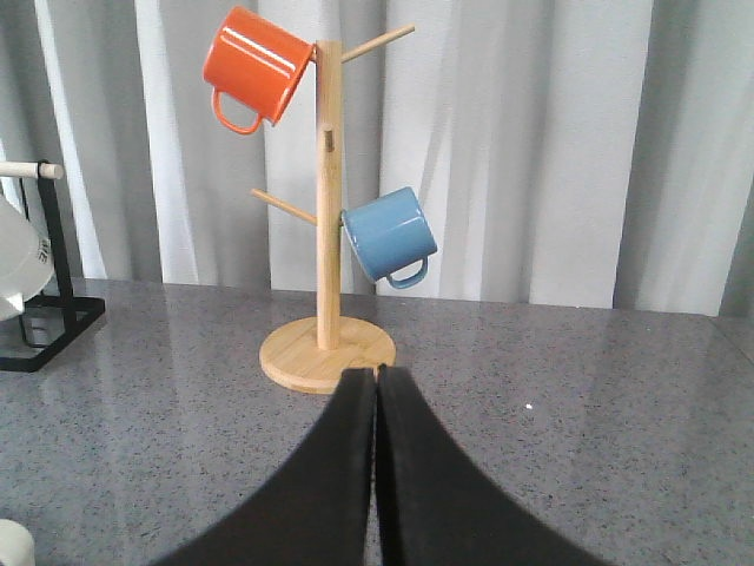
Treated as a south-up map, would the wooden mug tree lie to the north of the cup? Yes
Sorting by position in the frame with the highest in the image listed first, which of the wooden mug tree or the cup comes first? The cup
